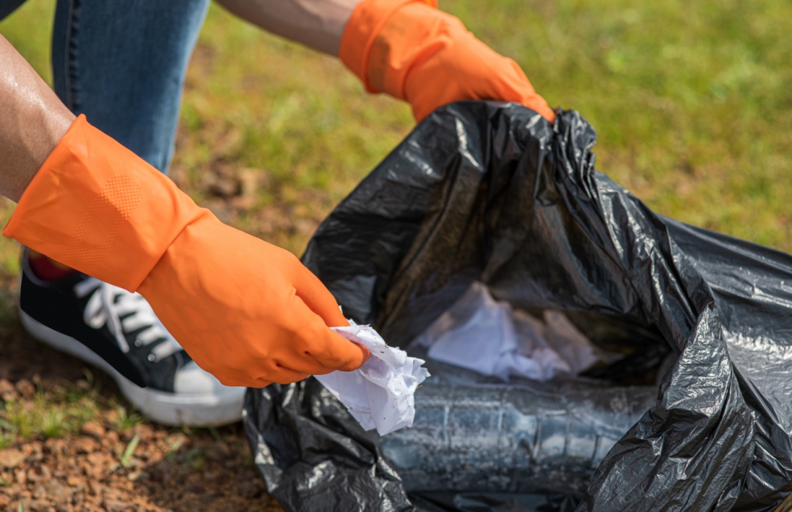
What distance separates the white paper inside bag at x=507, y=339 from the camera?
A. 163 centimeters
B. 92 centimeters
B
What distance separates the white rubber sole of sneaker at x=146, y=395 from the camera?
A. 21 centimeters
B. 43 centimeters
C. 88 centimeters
C
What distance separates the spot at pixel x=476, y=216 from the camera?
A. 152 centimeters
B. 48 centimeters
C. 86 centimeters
C
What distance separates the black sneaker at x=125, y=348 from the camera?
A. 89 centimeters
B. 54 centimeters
A
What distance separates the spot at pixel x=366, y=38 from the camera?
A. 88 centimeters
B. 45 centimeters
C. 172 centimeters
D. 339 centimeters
A
